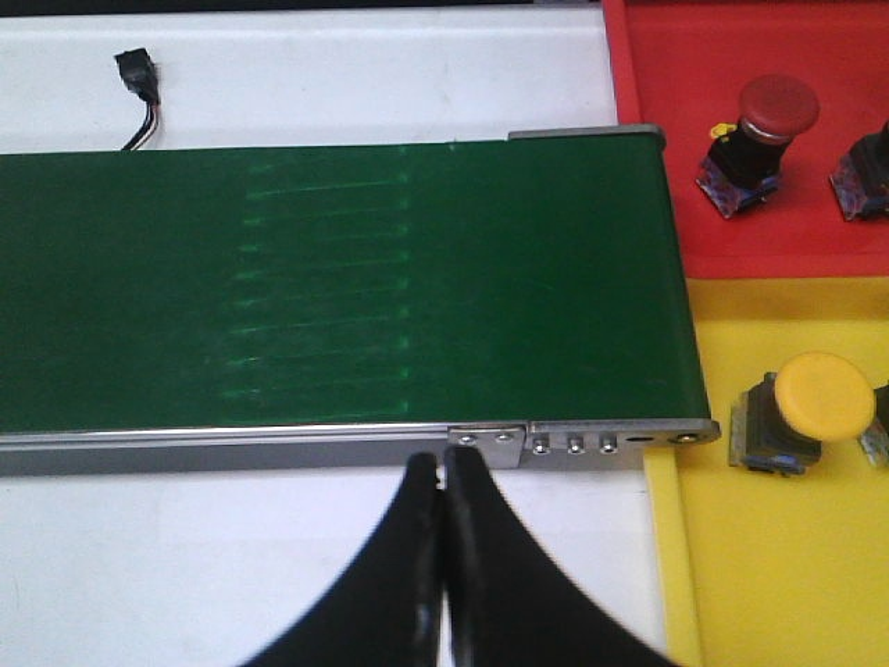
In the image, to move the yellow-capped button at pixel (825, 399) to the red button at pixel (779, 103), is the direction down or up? Up
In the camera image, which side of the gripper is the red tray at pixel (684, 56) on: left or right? Right
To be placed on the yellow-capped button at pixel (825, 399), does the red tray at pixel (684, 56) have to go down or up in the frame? Down
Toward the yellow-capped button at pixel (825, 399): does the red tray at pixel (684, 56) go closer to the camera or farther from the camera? Closer
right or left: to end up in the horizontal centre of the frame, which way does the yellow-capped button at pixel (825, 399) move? Left
